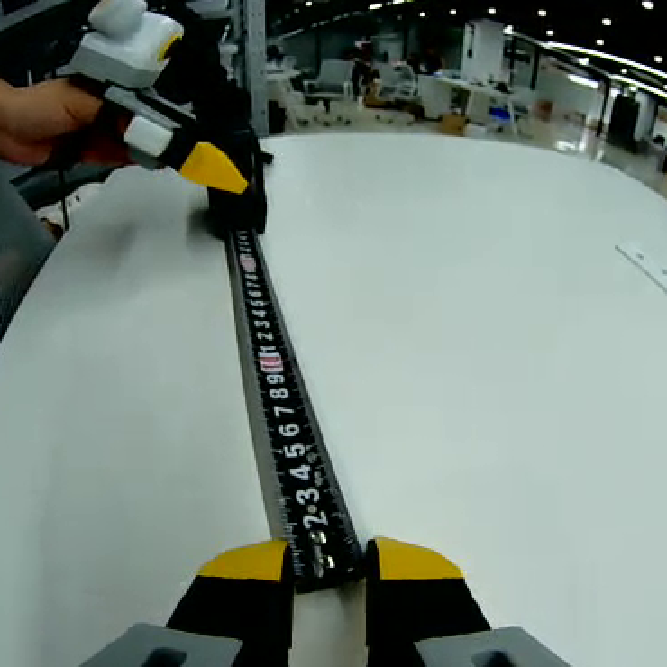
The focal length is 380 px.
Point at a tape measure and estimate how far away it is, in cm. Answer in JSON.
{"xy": [300, 485], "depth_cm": 12.9}
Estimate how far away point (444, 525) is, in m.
0.129
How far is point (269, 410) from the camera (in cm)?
15.5
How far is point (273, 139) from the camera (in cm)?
55.5
